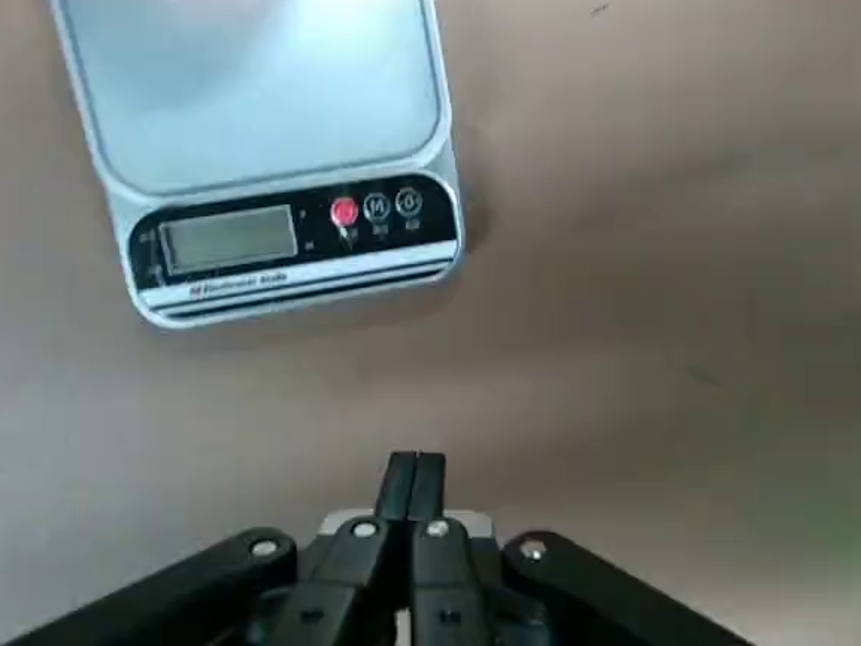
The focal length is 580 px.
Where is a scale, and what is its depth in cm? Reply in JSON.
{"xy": [257, 70], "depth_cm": 23.2}
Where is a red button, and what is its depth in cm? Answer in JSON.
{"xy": [343, 209], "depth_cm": 25.9}
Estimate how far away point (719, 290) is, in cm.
32.3
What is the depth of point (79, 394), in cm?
26.6
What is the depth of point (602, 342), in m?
0.31
